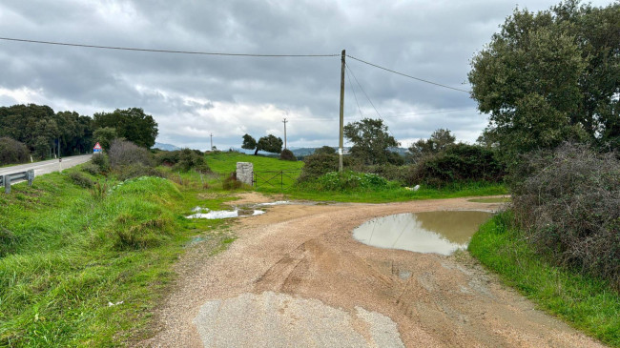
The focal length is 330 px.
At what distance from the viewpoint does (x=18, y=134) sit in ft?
165

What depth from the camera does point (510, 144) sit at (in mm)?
9828

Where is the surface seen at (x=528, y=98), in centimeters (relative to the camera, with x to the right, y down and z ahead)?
(592, -204, 883)

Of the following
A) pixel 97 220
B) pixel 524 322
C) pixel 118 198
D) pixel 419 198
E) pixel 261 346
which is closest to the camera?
pixel 261 346

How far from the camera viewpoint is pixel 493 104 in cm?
988

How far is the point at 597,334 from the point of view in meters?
3.67

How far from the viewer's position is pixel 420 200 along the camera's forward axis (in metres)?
15.6

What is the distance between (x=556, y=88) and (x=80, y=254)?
12183mm

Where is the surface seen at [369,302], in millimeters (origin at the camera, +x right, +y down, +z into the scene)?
(820, 1772, 4488)

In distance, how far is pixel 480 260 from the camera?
255 inches

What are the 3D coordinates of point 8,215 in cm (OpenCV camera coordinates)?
(-829, 115, 896)

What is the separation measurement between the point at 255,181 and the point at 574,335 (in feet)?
64.9

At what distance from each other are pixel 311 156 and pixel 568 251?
17106mm

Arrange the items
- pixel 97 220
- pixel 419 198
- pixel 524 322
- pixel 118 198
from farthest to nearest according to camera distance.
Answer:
pixel 419 198 → pixel 118 198 → pixel 97 220 → pixel 524 322

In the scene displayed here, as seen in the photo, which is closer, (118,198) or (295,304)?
(295,304)

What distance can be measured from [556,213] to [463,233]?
336 centimetres

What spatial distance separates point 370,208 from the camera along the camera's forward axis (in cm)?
1310

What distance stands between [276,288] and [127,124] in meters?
57.2

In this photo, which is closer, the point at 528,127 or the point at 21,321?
the point at 21,321

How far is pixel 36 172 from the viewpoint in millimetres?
22938

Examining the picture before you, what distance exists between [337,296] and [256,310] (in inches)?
46.2

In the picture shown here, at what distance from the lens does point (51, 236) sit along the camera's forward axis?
25.2 ft
